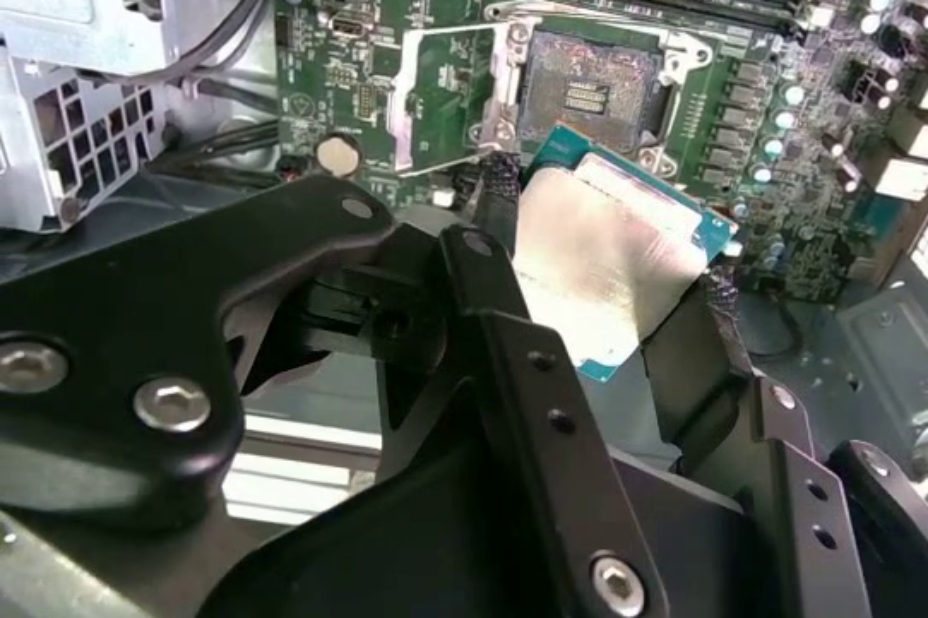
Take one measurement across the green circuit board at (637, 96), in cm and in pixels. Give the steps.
Actual span: about 28.8 cm
Edges: (281, 96), (903, 96)
Apparent span = 903 - 281 = 622 px
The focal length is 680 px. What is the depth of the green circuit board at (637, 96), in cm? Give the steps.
Depth = focal length * actual span / apparent span = 680 * 28.8 / 622 = 31.5 cm
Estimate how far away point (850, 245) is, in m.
0.344
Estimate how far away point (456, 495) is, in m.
0.073
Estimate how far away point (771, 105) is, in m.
0.315
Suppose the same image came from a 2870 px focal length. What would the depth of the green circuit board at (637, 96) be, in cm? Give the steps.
Depth = focal length * actual span / apparent span = 2870 * 28.8 / 622 = 132.9 cm
